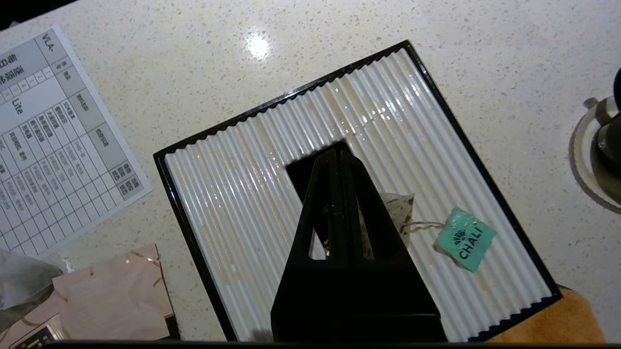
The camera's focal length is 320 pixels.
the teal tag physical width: 2.0 cm
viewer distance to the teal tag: 13.1 cm
